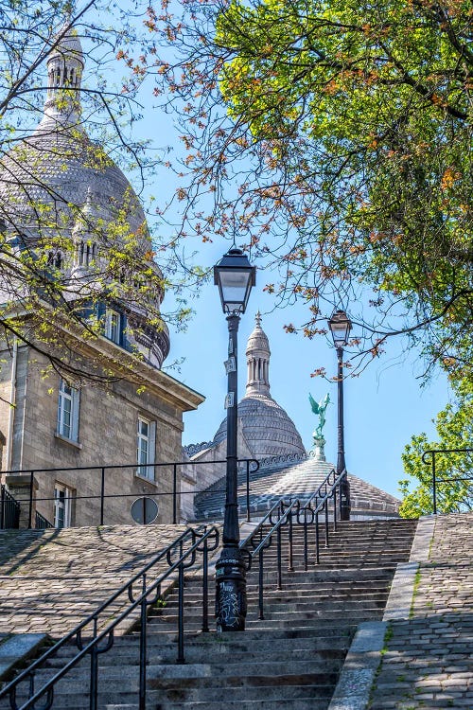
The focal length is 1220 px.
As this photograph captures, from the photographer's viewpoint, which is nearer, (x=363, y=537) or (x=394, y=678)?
(x=394, y=678)

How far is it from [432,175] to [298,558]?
554cm

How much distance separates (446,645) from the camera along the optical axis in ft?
36.1

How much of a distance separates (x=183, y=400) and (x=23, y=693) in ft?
90.6

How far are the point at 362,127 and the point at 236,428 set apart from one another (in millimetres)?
4514

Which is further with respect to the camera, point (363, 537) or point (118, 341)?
point (118, 341)

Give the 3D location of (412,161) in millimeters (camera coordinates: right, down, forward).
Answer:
(2197, -2409, 15219)

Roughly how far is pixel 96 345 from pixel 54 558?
16595mm

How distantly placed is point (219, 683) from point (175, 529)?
944 centimetres

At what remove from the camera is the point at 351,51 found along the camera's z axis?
52.4 feet

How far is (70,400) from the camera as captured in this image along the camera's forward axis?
33906 millimetres

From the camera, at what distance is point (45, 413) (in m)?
32.6

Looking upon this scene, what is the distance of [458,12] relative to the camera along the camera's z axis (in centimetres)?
1392

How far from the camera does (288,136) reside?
15383 millimetres

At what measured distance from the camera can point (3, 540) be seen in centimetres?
2045

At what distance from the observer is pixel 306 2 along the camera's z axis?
15516 mm

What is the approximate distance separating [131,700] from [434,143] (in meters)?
7.84

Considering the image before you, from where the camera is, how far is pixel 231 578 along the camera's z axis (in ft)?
42.0

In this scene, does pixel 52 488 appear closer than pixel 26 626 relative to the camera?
No

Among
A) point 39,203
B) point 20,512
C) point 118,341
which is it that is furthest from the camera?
point 118,341

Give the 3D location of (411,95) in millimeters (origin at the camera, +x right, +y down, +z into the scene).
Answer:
(2133, -3156, 14852)

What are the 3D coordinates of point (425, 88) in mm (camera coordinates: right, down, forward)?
(2379, -3357, 15406)

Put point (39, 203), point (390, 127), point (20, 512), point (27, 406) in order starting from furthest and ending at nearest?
point (27, 406), point (20, 512), point (39, 203), point (390, 127)
